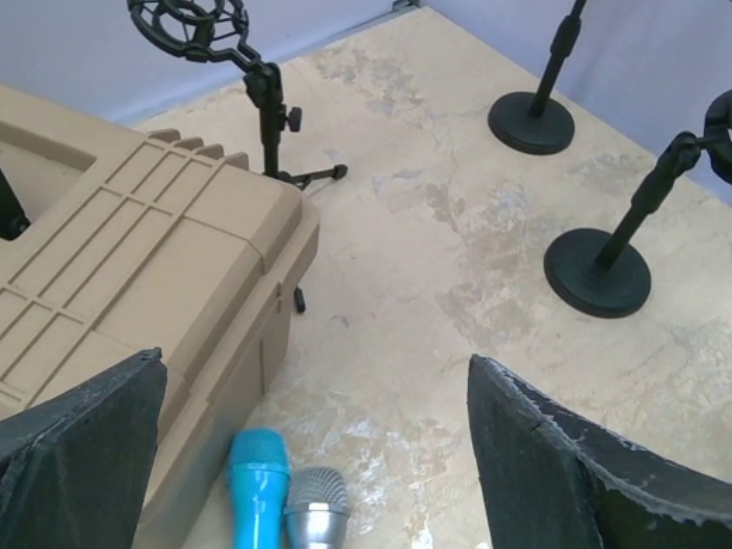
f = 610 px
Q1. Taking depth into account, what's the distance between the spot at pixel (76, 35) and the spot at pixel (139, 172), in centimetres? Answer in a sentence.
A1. The real-world distance between the spot at pixel (76, 35) and the spot at pixel (139, 172) is approximately 36.0 centimetres.

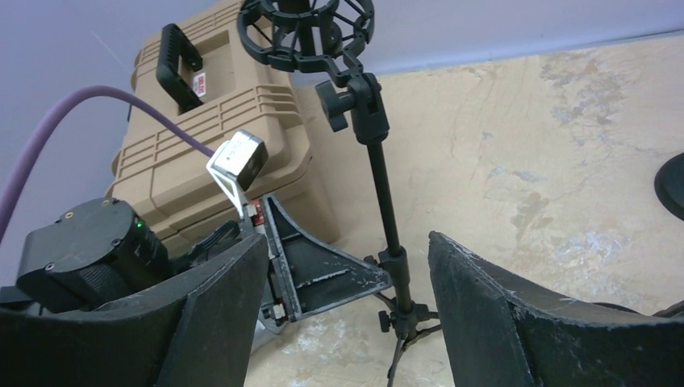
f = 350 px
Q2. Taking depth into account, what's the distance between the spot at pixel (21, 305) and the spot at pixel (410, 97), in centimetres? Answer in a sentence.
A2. The real-world distance between the spot at pixel (21, 305) and the spot at pixel (410, 97) is approximately 58.3 centimetres.

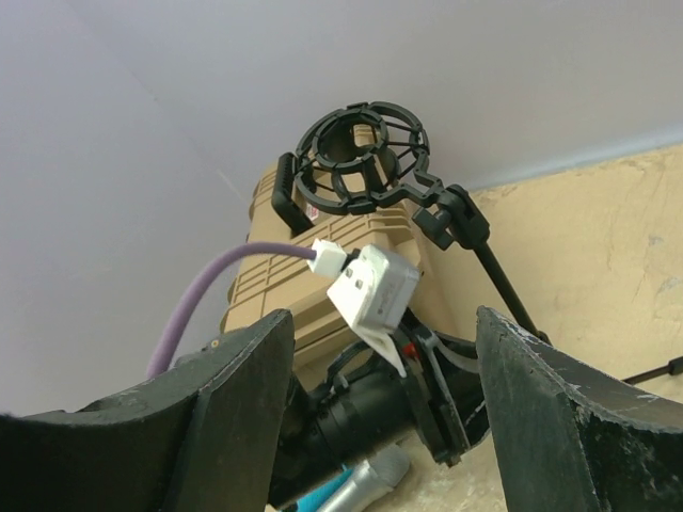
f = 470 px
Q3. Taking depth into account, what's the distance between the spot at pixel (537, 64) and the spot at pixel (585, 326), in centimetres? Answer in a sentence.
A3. The real-world distance between the spot at pixel (537, 64) and the spot at pixel (585, 326) is approximately 37.7 centimetres.

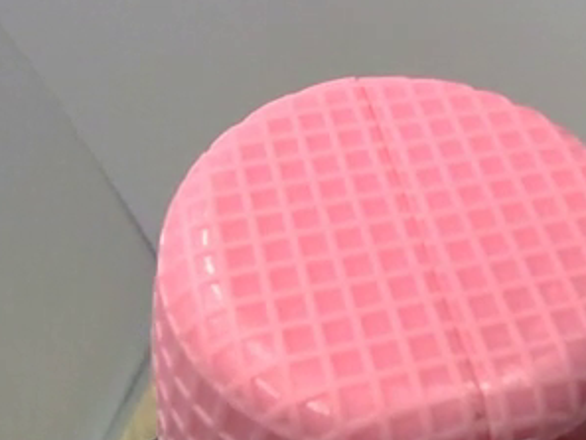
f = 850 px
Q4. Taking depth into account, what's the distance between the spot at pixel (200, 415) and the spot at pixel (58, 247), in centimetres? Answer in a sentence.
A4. The real-world distance between the spot at pixel (200, 415) and the spot at pixel (58, 247) is approximately 84.9 centimetres.

